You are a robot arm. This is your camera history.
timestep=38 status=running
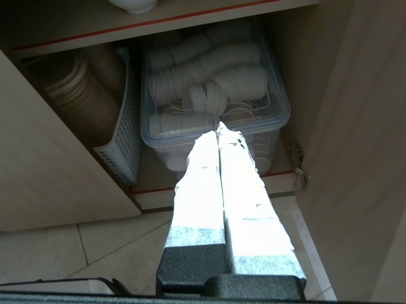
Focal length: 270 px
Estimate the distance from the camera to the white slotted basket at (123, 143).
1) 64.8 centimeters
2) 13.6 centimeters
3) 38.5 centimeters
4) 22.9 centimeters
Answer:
1) 64.8 centimeters
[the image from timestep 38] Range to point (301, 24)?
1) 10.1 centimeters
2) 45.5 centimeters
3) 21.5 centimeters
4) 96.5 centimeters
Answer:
2) 45.5 centimeters
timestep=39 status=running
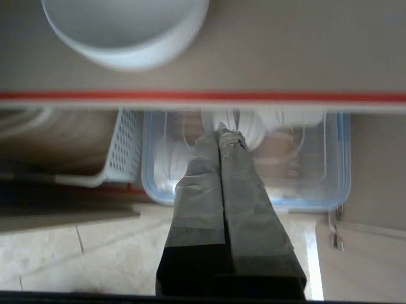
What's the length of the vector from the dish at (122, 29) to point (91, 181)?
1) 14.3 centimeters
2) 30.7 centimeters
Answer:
2) 30.7 centimeters
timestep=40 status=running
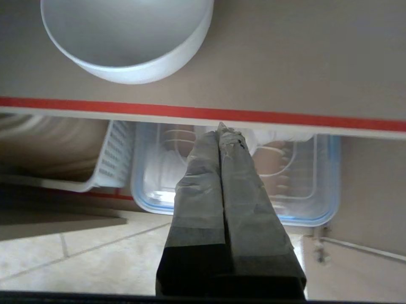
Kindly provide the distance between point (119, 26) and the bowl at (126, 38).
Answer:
1.0 centimeters
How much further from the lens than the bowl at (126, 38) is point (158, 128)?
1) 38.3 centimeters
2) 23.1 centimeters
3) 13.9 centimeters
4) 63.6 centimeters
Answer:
2) 23.1 centimeters
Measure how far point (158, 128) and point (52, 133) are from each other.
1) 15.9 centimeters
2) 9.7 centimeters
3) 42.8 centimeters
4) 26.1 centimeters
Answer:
1) 15.9 centimeters
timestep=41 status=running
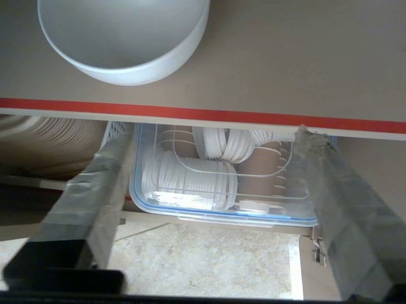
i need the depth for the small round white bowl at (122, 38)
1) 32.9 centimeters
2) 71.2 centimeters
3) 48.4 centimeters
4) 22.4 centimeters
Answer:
4) 22.4 centimeters
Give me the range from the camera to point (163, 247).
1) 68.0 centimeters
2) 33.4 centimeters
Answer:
1) 68.0 centimeters
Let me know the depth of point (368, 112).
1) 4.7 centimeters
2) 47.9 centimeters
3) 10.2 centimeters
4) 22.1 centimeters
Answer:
4) 22.1 centimeters
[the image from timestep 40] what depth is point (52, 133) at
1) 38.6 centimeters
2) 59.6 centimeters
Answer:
1) 38.6 centimeters
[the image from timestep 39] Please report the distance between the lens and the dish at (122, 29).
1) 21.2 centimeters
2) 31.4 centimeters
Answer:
1) 21.2 centimeters
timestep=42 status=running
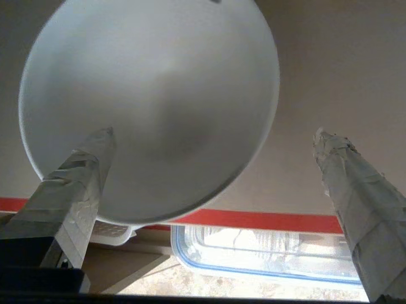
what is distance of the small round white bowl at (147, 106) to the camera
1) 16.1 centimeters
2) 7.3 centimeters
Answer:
1) 16.1 centimeters
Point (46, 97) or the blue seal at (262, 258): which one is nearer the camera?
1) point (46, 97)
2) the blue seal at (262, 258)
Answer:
1) point (46, 97)
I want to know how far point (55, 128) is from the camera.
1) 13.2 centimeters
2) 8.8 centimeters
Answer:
1) 13.2 centimeters
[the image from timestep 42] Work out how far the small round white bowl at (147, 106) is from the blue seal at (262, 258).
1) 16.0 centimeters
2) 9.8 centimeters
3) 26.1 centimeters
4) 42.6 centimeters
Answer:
3) 26.1 centimeters
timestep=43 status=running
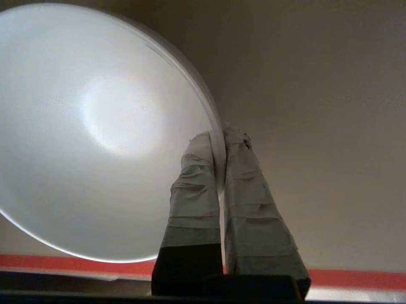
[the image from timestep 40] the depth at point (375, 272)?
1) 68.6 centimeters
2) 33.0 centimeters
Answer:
2) 33.0 centimeters
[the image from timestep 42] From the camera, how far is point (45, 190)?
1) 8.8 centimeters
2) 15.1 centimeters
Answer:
1) 8.8 centimeters
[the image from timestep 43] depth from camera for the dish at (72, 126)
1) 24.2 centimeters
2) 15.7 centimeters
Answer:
2) 15.7 centimeters
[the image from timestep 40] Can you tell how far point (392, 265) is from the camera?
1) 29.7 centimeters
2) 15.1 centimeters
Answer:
1) 29.7 centimeters
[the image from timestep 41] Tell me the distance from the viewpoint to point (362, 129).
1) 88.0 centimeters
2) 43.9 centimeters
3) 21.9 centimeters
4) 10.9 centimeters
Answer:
3) 21.9 centimeters
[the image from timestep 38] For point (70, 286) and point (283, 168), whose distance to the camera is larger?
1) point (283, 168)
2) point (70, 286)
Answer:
1) point (283, 168)
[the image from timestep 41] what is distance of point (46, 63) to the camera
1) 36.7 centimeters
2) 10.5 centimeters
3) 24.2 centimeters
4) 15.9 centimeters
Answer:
3) 24.2 centimeters
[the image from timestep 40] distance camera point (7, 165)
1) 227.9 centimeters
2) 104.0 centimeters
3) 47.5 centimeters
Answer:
3) 47.5 centimeters
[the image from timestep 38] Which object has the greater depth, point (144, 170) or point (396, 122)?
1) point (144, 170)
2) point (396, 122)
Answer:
1) point (144, 170)
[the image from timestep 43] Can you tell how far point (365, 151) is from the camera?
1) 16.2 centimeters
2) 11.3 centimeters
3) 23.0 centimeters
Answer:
1) 16.2 centimeters
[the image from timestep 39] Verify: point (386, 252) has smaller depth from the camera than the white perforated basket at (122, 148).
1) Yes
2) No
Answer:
1) Yes
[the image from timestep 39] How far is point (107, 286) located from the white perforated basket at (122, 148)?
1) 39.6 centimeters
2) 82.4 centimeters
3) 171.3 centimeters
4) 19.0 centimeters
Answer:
1) 39.6 centimeters
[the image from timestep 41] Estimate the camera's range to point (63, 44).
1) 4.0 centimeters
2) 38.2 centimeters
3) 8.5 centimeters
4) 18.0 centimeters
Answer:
4) 18.0 centimeters
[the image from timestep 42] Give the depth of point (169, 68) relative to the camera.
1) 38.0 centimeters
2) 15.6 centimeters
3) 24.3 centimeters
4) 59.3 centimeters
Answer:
2) 15.6 centimeters
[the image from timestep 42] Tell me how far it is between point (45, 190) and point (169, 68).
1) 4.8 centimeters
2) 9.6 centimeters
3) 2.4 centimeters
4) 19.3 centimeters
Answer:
2) 9.6 centimeters
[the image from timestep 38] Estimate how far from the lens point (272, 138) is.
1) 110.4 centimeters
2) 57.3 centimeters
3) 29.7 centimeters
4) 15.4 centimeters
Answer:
2) 57.3 centimeters
